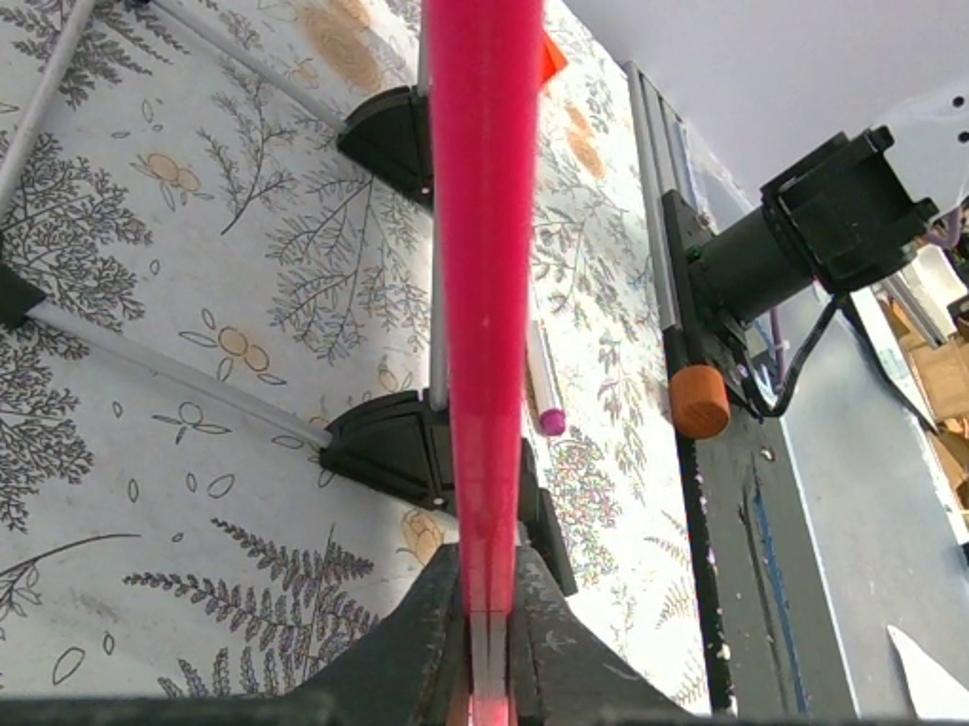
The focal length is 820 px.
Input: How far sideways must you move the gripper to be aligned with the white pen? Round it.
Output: 0.02 meters to the right.
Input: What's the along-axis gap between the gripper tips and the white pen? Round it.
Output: 0.17 meters.
